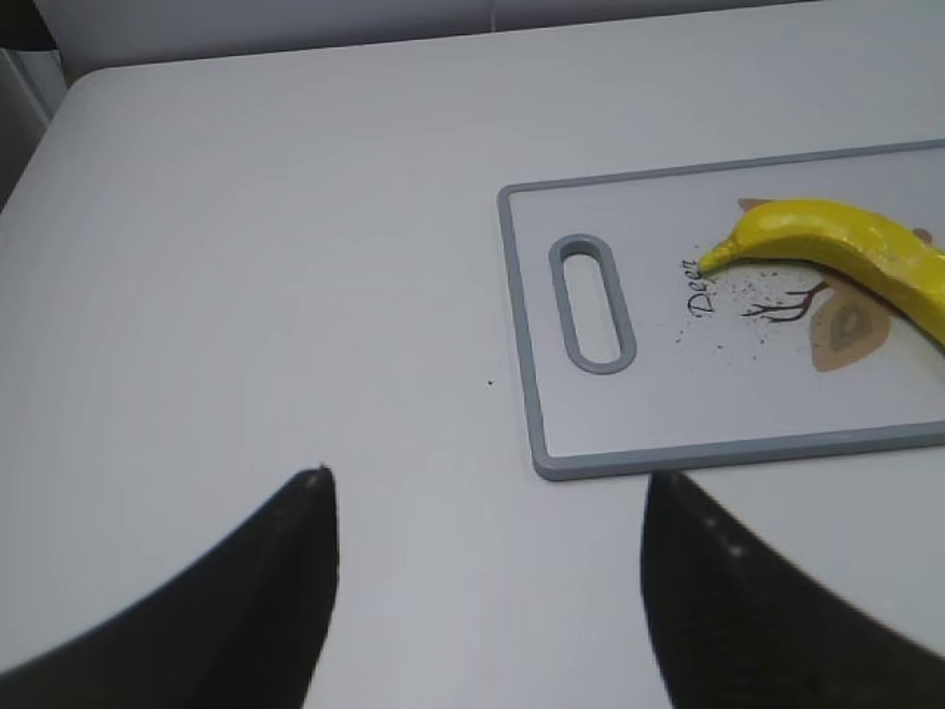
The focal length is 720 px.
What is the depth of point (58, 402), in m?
0.403
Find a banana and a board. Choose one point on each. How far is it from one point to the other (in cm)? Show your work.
Banana: at (842, 237), depth ≈ 39.7 cm
Board: at (713, 383), depth ≈ 37.6 cm
Difference across the image ≈ 10.9 cm
Depth difference = 39.7 − 37.6 = 2.1 cm
Straight-line distance = √(difference across the image² + depth difference²) = √(10.9² + 2.1²) = 11.1 cm
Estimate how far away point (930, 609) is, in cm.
30.5
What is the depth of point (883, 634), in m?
0.074
